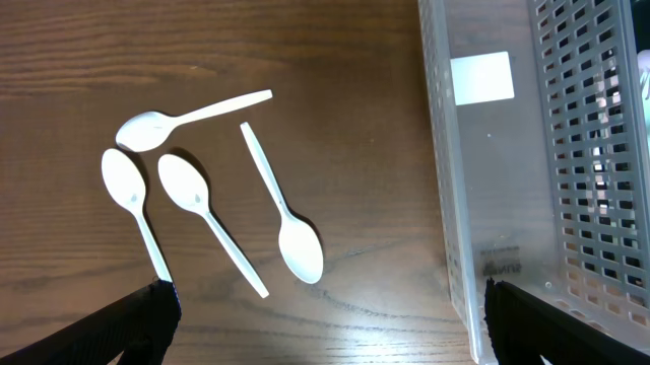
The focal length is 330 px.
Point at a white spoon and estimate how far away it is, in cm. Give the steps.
Position in the image: (120, 172)
Opposite edges: (107, 149), (171, 276)
Span in the image = sqrt((171 - 107)^2 + (276 - 149)^2) = 142 px
Actual span: about 14.2 cm
Depth = focal length * actual span / span in the image = 330 * 14.2 / 142 = 33.0 cm
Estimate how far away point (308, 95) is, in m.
0.32
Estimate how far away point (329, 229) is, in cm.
32.0
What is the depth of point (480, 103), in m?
0.31
